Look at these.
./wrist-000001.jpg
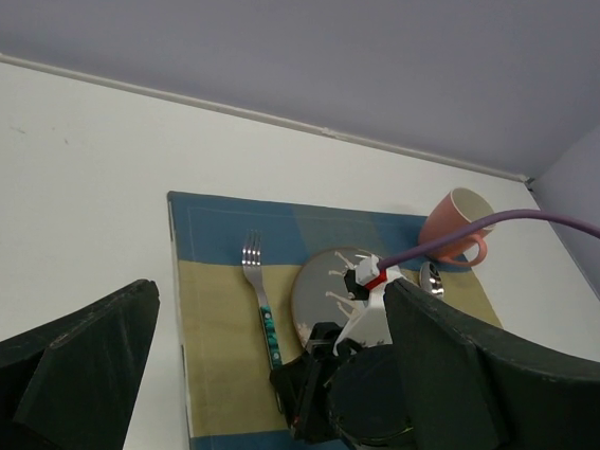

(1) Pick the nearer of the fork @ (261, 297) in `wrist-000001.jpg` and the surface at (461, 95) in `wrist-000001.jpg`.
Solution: fork @ (261, 297) in `wrist-000001.jpg`
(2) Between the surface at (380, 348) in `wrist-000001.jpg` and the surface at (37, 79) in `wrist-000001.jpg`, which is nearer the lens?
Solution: surface at (380, 348) in `wrist-000001.jpg`
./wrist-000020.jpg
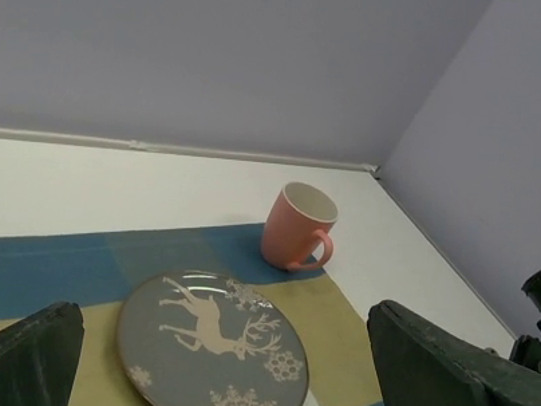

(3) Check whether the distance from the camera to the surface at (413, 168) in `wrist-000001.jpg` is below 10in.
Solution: no
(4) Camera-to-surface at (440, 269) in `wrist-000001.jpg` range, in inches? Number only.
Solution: 25.4
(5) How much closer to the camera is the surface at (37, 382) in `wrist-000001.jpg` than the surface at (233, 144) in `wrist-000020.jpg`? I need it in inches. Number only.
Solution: 33.4
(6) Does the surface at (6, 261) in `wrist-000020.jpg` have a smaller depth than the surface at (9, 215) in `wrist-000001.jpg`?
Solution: no
